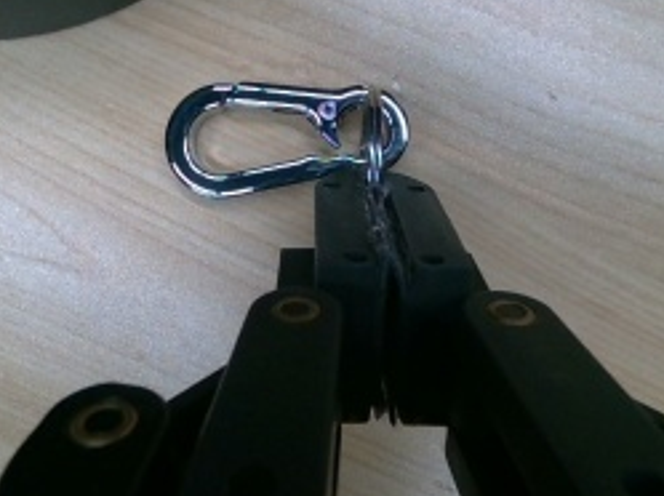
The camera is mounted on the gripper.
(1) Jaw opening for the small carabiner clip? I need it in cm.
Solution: about 2.0 centimetres
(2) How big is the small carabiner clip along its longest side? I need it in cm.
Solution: about 5.0 centimetres
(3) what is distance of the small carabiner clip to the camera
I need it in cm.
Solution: about 12.0 centimetres
